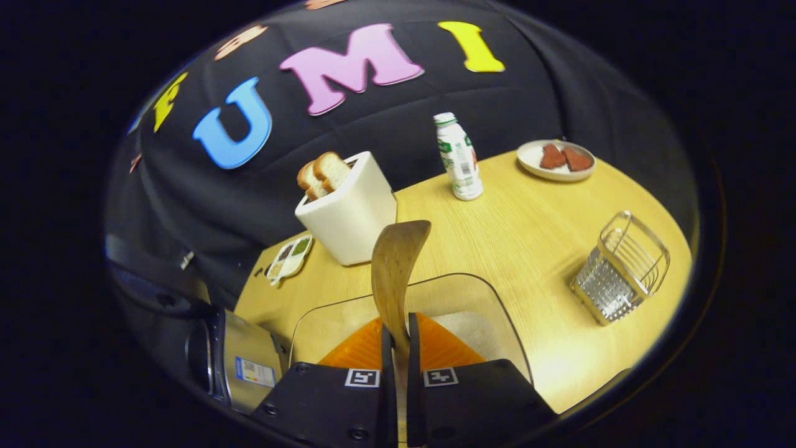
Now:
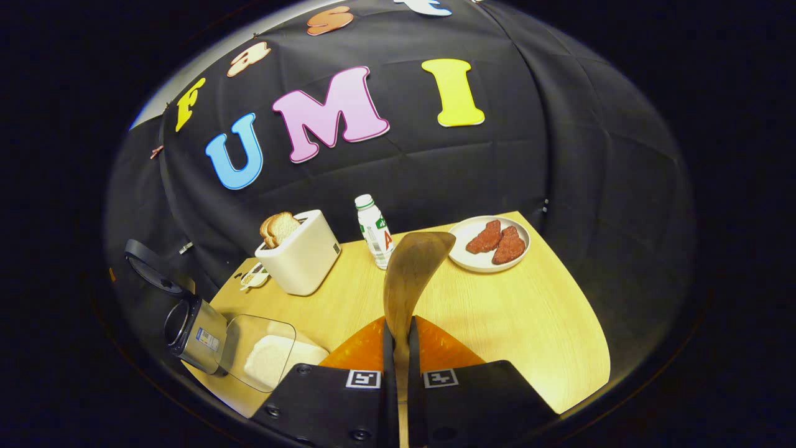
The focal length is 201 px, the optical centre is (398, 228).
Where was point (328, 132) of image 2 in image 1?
[354, 78]
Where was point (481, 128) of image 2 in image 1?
[503, 75]
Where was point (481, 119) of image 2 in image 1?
[502, 68]
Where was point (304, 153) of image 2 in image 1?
[326, 103]
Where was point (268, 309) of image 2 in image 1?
[324, 296]
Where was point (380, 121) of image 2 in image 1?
[413, 65]
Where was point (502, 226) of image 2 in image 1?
[558, 148]
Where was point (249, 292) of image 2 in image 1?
[282, 286]
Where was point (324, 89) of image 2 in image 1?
[343, 43]
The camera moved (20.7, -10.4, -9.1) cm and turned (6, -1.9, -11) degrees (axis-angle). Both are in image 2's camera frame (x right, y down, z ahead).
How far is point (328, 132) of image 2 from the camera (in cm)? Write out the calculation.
In image 1: (354, 78)
Lens distortion: too large to triangulate
Depth ~ 55.8 cm
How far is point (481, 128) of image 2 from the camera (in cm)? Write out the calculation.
In image 1: (503, 75)
Lens distortion: too large to triangulate
Depth ~ 54.1 cm
